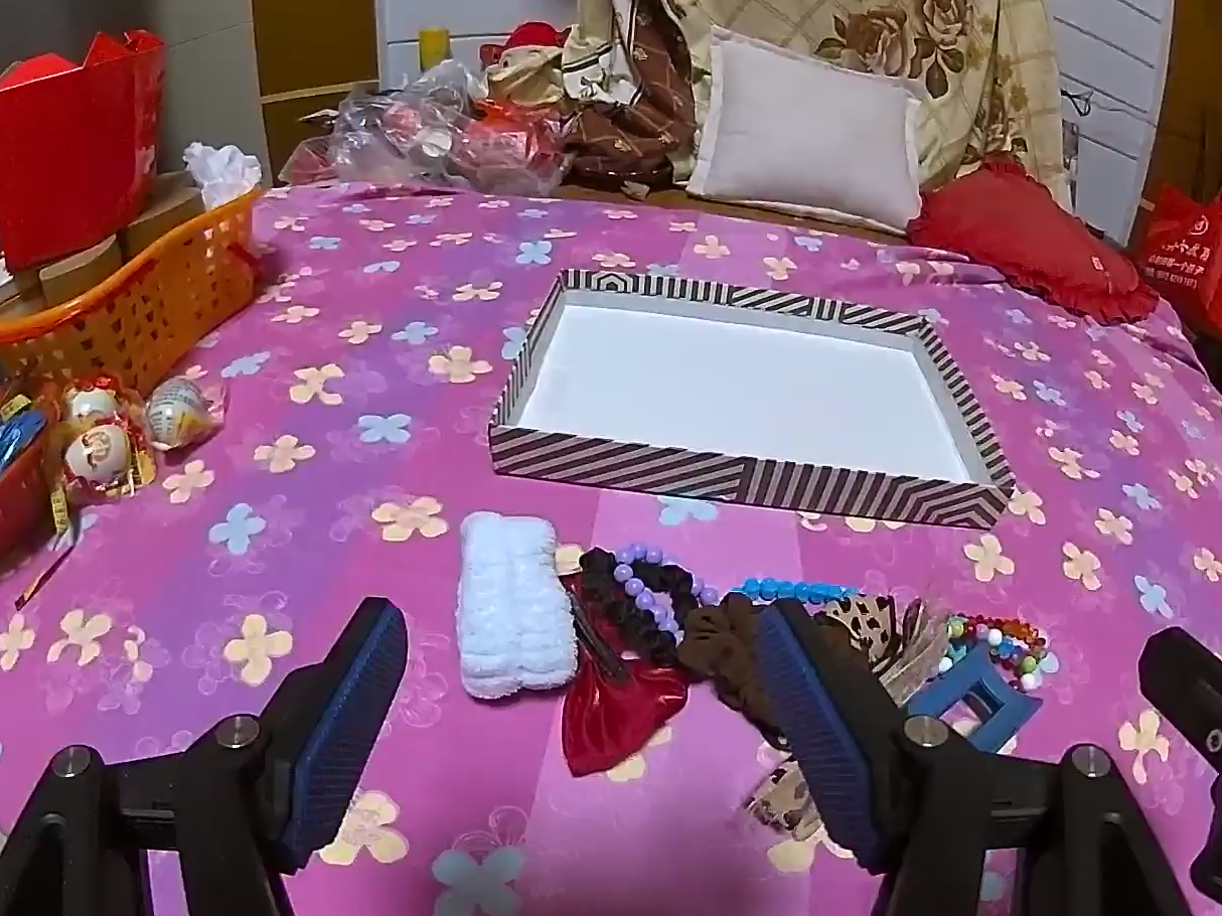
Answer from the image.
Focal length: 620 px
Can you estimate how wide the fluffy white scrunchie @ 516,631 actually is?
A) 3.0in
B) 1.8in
B) 1.8in
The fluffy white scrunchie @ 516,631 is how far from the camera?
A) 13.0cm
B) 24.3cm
B) 24.3cm
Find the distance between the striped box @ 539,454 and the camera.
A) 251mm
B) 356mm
B) 356mm
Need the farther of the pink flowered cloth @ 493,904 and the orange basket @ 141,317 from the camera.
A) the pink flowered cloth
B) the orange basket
B) the orange basket
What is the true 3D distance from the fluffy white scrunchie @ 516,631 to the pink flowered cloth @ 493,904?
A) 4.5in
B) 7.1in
A) 4.5in
